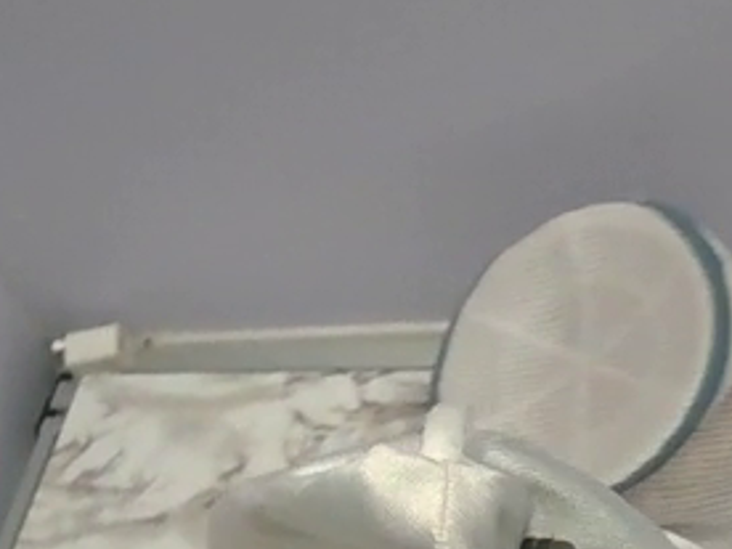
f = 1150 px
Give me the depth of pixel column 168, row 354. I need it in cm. Maybe 76.8 cm.
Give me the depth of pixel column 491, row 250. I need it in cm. Maybe 67.9 cm.
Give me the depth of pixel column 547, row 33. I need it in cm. Maybe 56.3 cm.
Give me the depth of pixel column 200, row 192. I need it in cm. Maybe 68.5 cm.
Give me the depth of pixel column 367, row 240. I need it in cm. Maybe 69.0 cm.
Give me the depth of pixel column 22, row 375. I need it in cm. Maybe 78.7 cm.
